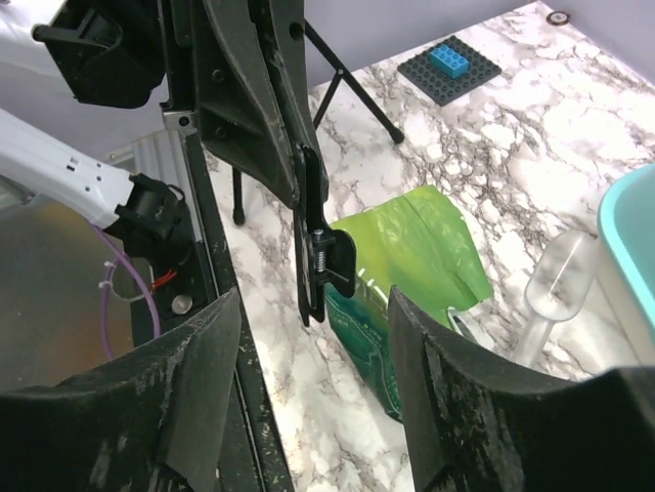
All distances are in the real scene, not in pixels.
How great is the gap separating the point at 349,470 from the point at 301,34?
42.2 cm

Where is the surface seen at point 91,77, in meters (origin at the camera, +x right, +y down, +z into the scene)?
(-0.166, -0.119, 0.276)

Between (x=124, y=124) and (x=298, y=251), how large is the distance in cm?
68.2

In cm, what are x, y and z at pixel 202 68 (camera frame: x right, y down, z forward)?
(-6.3, -8.8, 19.6)

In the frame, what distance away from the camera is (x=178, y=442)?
8.7cm

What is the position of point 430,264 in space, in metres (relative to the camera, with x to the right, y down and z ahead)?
(0.085, 0.014, 0.342)

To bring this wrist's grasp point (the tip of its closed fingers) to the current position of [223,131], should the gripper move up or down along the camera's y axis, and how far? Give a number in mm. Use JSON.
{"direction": "up", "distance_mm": 83}

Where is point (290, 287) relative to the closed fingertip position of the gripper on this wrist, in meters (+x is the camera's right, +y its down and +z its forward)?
(-0.049, 0.035, 0.407)

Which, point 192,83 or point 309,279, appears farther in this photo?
point 192,83

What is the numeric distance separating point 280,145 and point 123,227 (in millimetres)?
383

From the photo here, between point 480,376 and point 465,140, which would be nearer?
point 480,376

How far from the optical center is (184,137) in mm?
746

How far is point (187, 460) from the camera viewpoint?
9.3 cm

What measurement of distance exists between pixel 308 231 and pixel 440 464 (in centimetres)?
12.0

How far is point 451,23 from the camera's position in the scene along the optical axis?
2.573ft

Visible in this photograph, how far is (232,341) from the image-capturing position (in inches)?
5.33

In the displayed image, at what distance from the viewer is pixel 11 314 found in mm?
611

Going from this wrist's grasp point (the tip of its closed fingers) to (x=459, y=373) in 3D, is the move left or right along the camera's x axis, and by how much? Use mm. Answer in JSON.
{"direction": "right", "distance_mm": 30}

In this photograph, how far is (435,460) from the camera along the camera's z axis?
0.09 metres

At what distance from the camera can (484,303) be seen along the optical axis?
1.637 ft

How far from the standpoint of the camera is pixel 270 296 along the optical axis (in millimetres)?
554

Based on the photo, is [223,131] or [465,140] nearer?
[223,131]

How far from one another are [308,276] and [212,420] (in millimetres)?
87

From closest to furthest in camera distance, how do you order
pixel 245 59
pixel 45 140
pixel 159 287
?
pixel 245 59
pixel 45 140
pixel 159 287

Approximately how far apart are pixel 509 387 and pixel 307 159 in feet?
0.45

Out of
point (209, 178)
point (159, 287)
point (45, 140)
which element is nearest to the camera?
point (45, 140)

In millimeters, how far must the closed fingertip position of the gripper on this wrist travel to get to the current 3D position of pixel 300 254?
49
